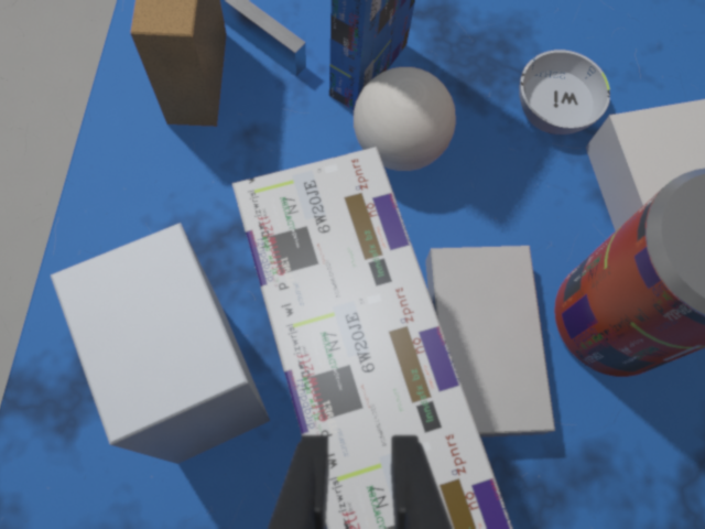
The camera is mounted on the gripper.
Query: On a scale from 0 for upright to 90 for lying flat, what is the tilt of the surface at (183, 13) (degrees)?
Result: 90°
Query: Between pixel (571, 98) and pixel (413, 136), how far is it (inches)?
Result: 4.9 inches
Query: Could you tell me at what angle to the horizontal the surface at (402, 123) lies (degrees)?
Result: 36°
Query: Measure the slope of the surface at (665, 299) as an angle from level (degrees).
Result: 90°
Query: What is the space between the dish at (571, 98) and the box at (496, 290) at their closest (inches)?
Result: 3.1 inches
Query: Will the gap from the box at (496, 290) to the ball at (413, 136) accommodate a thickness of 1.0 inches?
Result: yes
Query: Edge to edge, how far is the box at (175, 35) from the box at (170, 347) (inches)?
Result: 4.4 inches
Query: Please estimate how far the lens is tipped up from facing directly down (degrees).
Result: 19°
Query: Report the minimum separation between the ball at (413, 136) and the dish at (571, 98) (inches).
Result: 1.9 inches
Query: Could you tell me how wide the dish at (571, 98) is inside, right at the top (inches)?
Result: 2.0 inches
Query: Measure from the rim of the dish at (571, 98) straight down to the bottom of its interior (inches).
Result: 0.5 inches
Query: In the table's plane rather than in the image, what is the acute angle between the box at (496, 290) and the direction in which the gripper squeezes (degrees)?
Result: 87°
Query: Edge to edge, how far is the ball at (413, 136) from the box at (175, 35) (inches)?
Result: 3.2 inches
